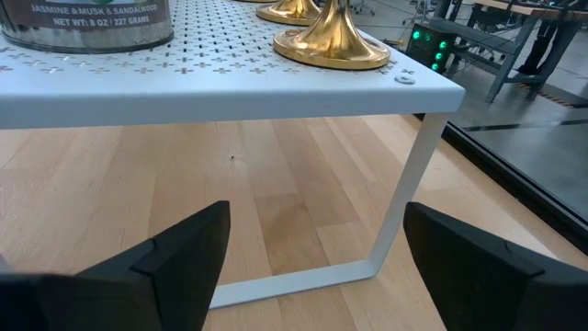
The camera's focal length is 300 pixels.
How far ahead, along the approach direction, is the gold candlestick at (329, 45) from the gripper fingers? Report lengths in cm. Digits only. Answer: 6.4
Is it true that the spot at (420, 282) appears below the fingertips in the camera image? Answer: yes
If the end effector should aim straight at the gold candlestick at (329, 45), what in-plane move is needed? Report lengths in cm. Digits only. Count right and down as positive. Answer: [+0.8, -5.9]
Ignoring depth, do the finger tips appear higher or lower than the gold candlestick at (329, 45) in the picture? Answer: lower
